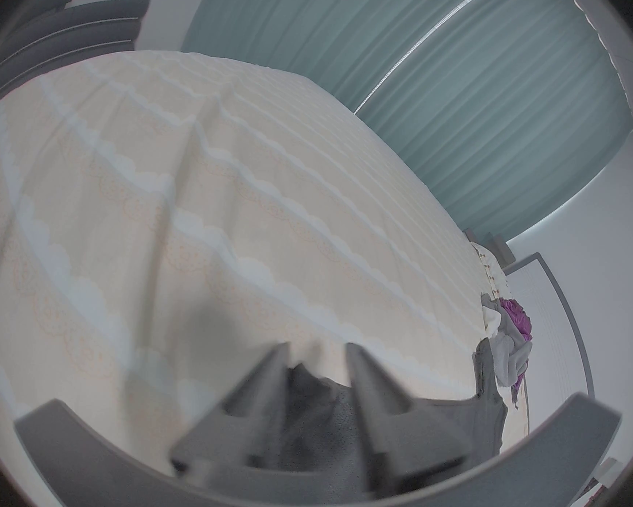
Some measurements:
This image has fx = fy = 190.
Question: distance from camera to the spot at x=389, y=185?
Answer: 41.7 cm.

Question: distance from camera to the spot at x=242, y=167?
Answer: 15.8 cm.

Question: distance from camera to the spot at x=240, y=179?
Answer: 14.9 cm.

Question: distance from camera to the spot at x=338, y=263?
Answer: 17.0 cm.

